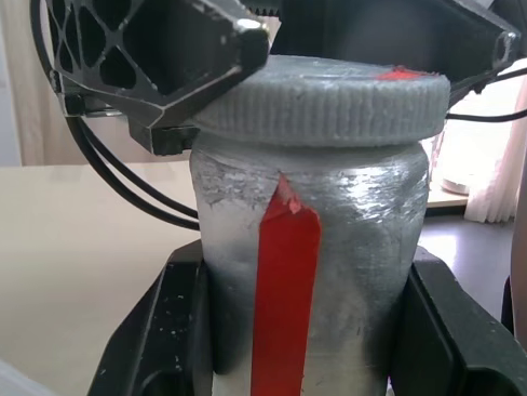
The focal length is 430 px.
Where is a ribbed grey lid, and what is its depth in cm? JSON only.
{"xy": [301, 101], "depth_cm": 5.8}
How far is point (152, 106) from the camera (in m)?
0.065
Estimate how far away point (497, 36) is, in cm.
7.4
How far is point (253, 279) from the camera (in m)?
0.070
